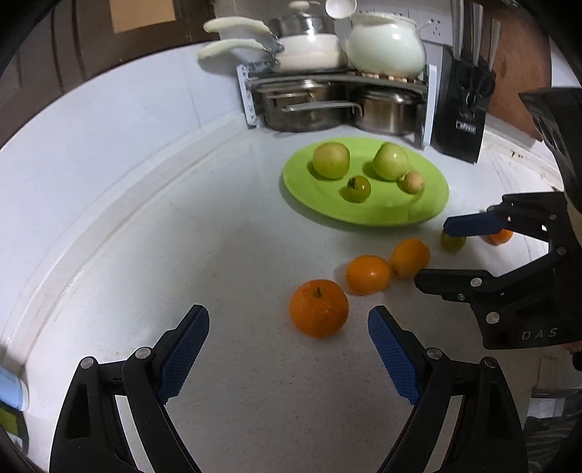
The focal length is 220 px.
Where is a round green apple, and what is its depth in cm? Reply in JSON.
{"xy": [331, 160], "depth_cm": 24.8}
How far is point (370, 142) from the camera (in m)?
0.32
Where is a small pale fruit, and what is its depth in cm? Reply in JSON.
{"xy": [414, 182], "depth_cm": 22.7}
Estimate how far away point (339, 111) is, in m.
0.41
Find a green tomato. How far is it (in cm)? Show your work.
Location: (357, 189)
Edge pixels: (347, 182), (367, 198)
Apparent span = sqrt((367 - 347)**2 + (198 - 182)**2) = 26 px
True span ~ 2.7 cm
Distance from the camera = focal length * true span / apparent span = 220 * 2.7 / 26 = 22.8 cm
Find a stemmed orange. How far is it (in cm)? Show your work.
Location: (318, 307)
Edge pixels: (288, 308), (349, 308)
Apparent span = 349 - 288 = 61 px
True span ~ 4.0 cm
Distance from the camera = focal length * true span / apparent span = 220 * 4.0 / 61 = 14.4 cm
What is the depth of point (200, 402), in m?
0.12
